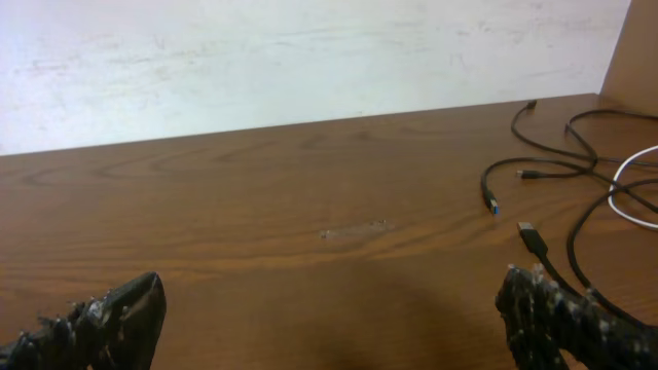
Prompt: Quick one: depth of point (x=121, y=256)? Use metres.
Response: about 0.357 metres

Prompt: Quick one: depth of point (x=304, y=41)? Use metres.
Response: about 0.536 metres

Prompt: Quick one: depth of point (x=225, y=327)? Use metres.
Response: about 0.275 metres

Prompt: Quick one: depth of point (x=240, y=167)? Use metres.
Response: about 0.495 metres

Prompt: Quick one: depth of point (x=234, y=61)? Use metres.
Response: about 0.545 metres

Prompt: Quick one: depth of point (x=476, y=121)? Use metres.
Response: about 0.556 metres

